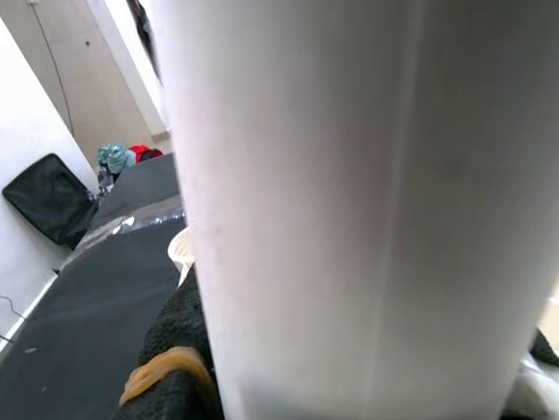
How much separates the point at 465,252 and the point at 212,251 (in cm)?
3.5

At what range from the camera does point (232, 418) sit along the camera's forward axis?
0.226 feet

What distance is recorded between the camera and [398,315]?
0.052m

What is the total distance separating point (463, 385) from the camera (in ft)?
0.192

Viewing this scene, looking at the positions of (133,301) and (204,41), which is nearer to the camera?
(204,41)

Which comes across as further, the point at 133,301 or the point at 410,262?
the point at 133,301

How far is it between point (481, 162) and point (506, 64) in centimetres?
1.1

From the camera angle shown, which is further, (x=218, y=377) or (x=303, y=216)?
(x=218, y=377)

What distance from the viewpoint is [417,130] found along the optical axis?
4.3cm

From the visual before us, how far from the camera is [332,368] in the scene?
58 mm

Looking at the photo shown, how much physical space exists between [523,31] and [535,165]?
15mm

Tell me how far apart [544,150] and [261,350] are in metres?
0.047

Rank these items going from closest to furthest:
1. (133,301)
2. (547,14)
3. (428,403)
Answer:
(547,14), (428,403), (133,301)

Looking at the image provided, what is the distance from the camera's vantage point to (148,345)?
70 mm

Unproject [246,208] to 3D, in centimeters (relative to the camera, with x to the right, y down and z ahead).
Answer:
(-0.4, 0.0, 5.1)

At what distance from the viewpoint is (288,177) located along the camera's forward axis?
4.7cm

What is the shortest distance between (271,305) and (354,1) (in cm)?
4.0

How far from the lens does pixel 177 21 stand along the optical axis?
47 millimetres

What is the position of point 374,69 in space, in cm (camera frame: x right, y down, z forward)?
(1.0, -1.5, 4.2)

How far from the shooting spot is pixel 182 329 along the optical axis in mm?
70

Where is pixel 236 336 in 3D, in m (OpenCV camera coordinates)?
(-0.007, 0.020, 0.063)

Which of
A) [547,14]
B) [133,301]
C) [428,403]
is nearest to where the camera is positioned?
[547,14]

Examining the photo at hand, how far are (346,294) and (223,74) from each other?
0.032 m
